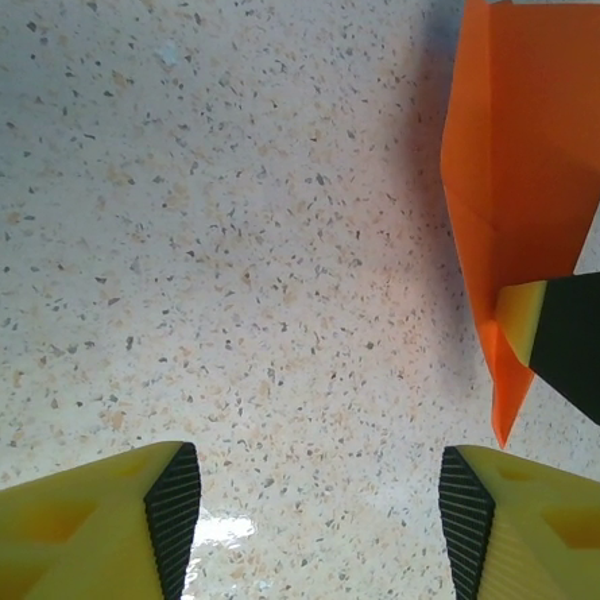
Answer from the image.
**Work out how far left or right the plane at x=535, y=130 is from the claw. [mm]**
I'd say 97 mm to the right.

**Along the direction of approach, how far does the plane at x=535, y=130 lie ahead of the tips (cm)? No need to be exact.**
About 18 cm, forward only.

